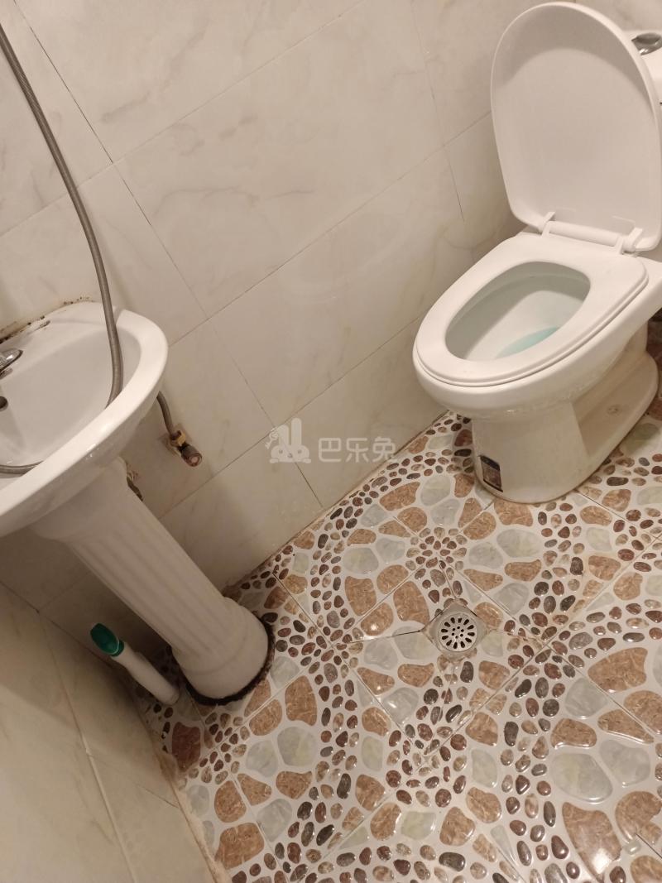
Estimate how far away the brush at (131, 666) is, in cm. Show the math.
Edges: (91, 628), (176, 700)
True span across the view ≈ 23.0 cm
Apparent span = √((176 − 91)² + (700 − 628)²) = 111 px
Focal length ≈ 640 px
Depth = focal length × true span / apparent span = 640 × 23.0 / 111 = 132.6 cm
